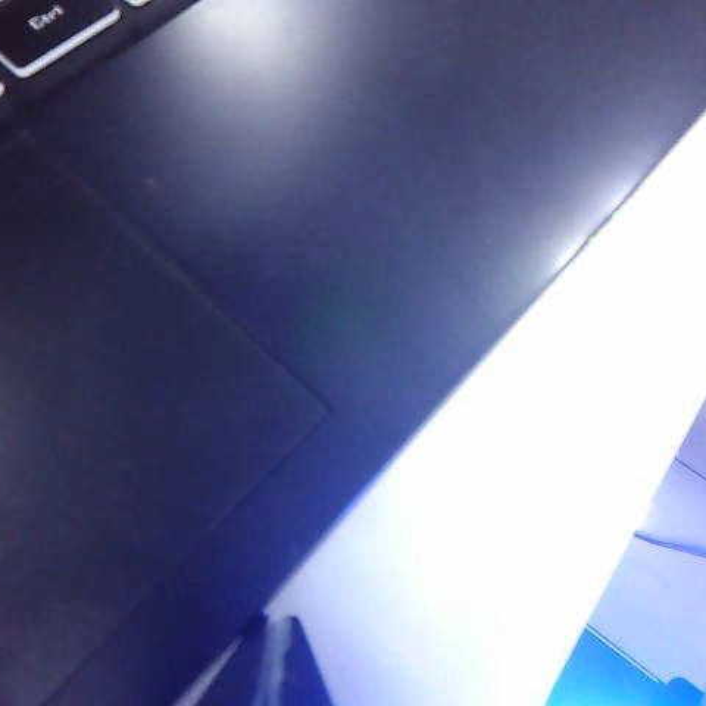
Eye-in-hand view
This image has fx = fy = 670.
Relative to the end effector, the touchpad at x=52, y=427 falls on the left.
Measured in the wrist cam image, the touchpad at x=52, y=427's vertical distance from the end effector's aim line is 2.6 centimeters up.
